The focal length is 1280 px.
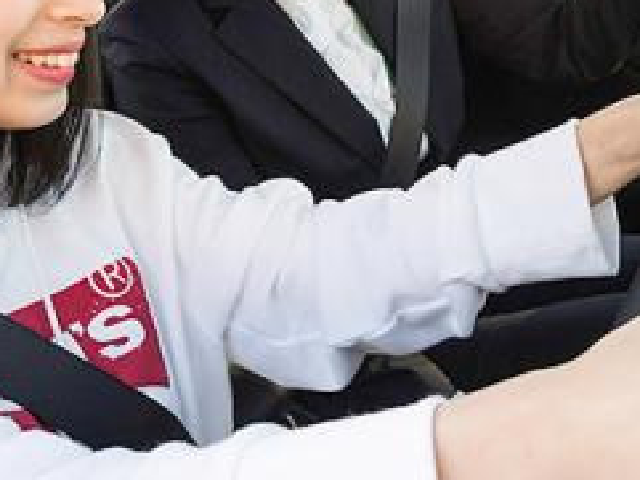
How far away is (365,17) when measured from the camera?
5.76 ft

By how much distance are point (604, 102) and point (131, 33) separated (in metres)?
0.85

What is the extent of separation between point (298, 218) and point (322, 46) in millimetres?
582

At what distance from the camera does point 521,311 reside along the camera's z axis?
5.73 feet

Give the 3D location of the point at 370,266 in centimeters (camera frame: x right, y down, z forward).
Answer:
(4, 2, 109)

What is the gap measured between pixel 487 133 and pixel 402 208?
1036 millimetres

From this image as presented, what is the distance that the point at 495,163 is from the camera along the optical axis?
1.06 m

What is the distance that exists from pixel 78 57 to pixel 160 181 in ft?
0.51

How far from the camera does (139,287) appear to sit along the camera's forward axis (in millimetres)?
1052

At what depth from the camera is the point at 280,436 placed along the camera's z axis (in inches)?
22.9

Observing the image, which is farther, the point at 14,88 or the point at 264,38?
the point at 264,38

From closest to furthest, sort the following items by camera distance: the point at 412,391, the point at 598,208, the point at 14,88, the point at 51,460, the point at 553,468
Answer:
the point at 553,468, the point at 51,460, the point at 14,88, the point at 598,208, the point at 412,391

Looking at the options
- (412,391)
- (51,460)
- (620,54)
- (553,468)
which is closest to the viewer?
(553,468)

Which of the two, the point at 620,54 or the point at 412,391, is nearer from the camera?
the point at 412,391

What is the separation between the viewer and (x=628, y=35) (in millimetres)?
1761

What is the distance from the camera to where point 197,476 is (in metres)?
0.58

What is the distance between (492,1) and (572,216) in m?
0.93

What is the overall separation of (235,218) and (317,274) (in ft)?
0.30

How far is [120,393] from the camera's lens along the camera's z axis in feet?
3.02

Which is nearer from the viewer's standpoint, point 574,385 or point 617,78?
point 574,385

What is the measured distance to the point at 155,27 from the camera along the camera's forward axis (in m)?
1.61

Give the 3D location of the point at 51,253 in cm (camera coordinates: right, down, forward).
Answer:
(-21, 1, 100)

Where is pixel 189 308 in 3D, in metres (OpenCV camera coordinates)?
(-0.11, 0.06, 1.13)
